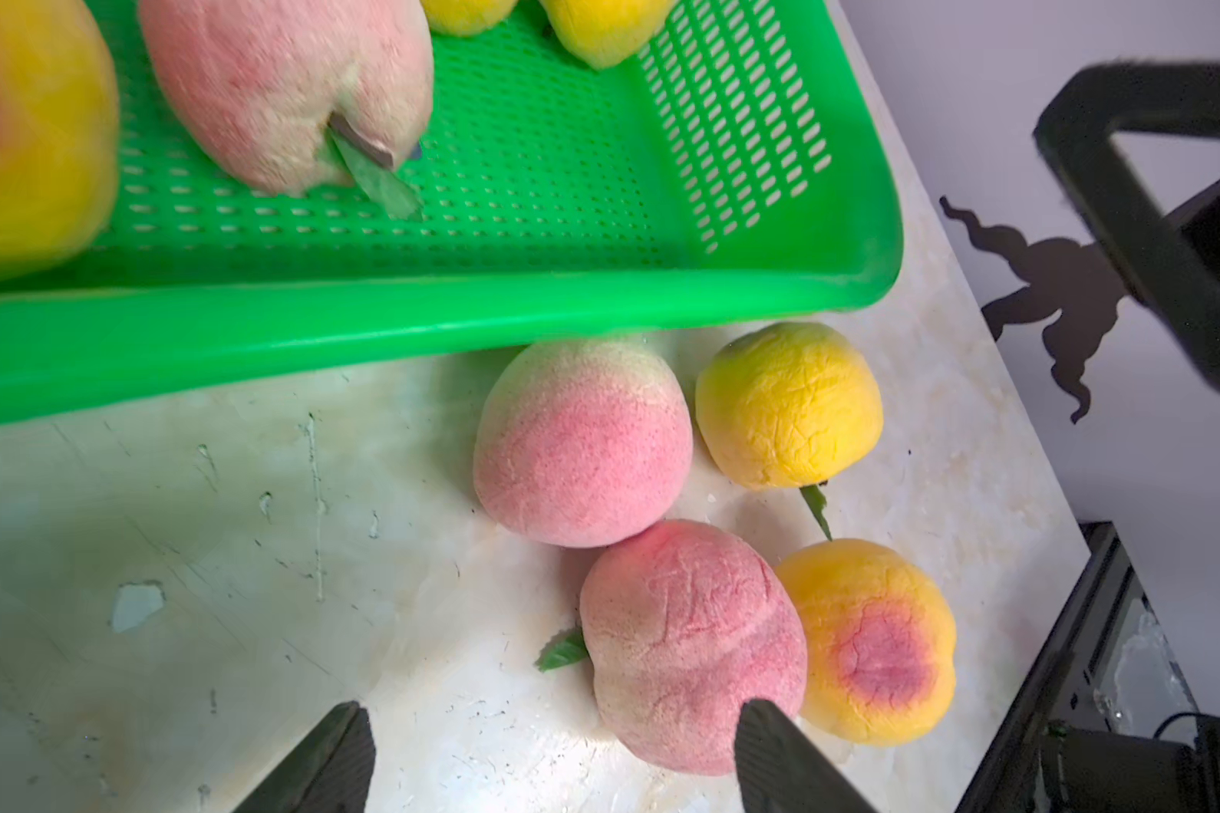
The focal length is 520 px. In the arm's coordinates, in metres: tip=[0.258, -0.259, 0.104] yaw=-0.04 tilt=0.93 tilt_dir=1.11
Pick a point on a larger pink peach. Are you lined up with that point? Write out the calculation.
Larger pink peach: pixel (692, 630)
Going straight down, the gripper lands at: (414, 696)
Offset right in the image: about 0.068 m
Offset up in the image: about 0.019 m
Image right, in the arm's axes = (cos(yaw), sin(yaw)) = (cos(-0.04), sin(-0.04)) = (0.999, -0.040)
Image up, in the arm's axes = (-sin(yaw), cos(yaw)) = (0.040, 0.999)
Move = offset right * image right + offset up * image up = 0.068 * (0.999, -0.040) + 0.019 * (0.040, 0.999) = (0.069, 0.016) m
Target = tip + move = (0.258, -0.259) + (0.069, 0.016) = (0.327, -0.243) m
Distance to move = sqrt(0.069^2 + 0.016^2) = 0.071 m
Lined up (within 0.02 m)? 0.071 >= 0.02, so no
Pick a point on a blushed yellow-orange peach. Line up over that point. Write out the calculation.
Blushed yellow-orange peach: pixel (872, 605)
Going straight down, the gripper lands at: (414, 696)
Offset right in the image: about 0.158 m
Offset up in the image: about 0.027 m
Image right, in the arm's axes = (cos(yaw), sin(yaw)) = (cos(-0.04), sin(-0.04)) = (0.999, -0.040)
Image up, in the arm's axes = (-sin(yaw), cos(yaw)) = (0.040, 0.999)
Move = offset right * image right + offset up * image up = 0.158 * (0.999, -0.040) + 0.027 * (0.040, 0.999) = (0.159, 0.021) m
Target = tip + move = (0.258, -0.259) + (0.159, 0.021) = (0.417, -0.238) m
Distance to move = sqrt(0.159^2 + 0.021^2) = 0.160 m
Already lined up (within 0.02 m)? 0.160 >= 0.02, so no
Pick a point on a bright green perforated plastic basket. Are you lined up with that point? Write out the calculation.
Bright green perforated plastic basket: pixel (672, 189)
Going straight down, the gripper lands at: (414, 696)
Offset right in the image: about 0.122 m
Offset up in the image: about 0.243 m
Image right, in the arm's axes = (cos(yaw), sin(yaw)) = (cos(-0.04), sin(-0.04)) = (0.999, -0.040)
Image up, in the arm's axes = (-sin(yaw), cos(yaw)) = (0.040, 0.999)
Move = offset right * image right + offset up * image up = 0.122 * (0.999, -0.040) + 0.243 * (0.040, 0.999) = (0.132, 0.238) m
Target = tip + move = (0.258, -0.259) + (0.132, 0.238) = (0.390, -0.021) m
Distance to move = sqrt(0.132^2 + 0.238^2) = 0.272 m
Lined up (within 0.02 m)? 0.272 >= 0.02, so no
